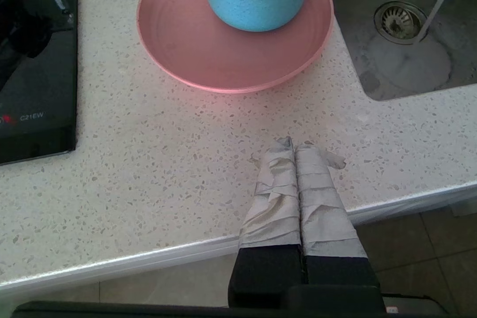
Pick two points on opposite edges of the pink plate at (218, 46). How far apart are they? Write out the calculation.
Real size ≈ 16.4 cm
Edges: (144, 46), (323, 46)
Size in pixels = 323 − 144 = 179 px
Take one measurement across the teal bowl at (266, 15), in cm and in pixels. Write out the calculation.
Real size ≈ 7.6 cm
Edges: (217, 15), (294, 15)
Size in pixels = 294 − 217 = 77 px
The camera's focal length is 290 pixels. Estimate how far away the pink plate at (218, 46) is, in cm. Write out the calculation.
Depth = focal length × real size ÷ size in pixels = 290 × 16.4 ÷ 179 = 26.6 cm
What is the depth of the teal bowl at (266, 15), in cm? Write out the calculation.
Depth = focal length × real size ÷ size in pixels = 290 × 7.6 ÷ 77 = 28.6 cm
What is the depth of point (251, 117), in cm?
27.6
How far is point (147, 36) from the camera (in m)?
0.270
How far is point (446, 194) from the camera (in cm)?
26.7
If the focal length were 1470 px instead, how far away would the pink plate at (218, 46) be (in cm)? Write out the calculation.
Depth = focal length × real size ÷ size in pixels = 1470 × 16.4 ÷ 179 = 134.7 cm
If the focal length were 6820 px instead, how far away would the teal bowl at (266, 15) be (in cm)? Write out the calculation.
Depth = focal length × real size ÷ size in pixels = 6820 × 7.6 ÷ 77 = 673.1 cm
